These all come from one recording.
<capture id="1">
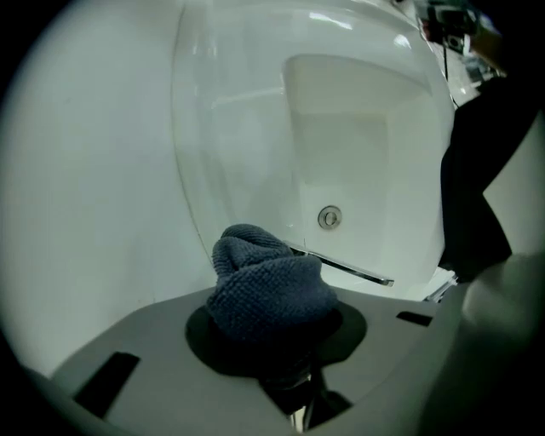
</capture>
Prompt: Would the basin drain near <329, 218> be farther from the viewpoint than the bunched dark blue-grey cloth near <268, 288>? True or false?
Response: true

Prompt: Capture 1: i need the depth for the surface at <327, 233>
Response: 32.1 cm

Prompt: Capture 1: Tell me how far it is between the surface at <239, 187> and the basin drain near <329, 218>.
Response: 24.9 cm

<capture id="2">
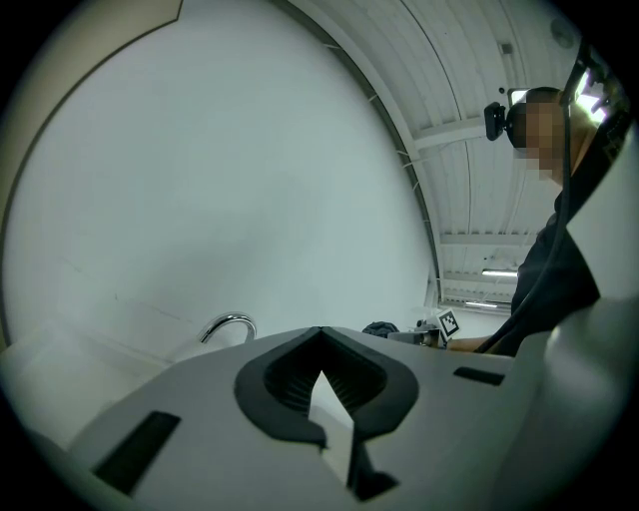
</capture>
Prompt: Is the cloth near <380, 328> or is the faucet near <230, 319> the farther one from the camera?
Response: the cloth

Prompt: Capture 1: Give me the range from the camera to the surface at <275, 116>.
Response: 13.2 cm

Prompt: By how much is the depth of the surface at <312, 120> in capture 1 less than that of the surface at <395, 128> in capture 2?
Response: 87.0 cm

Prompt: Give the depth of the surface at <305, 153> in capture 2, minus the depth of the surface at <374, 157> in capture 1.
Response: 23.8 cm

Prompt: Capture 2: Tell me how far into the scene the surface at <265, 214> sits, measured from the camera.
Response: 40.1 cm

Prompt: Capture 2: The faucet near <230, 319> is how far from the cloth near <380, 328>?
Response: 33.5 cm

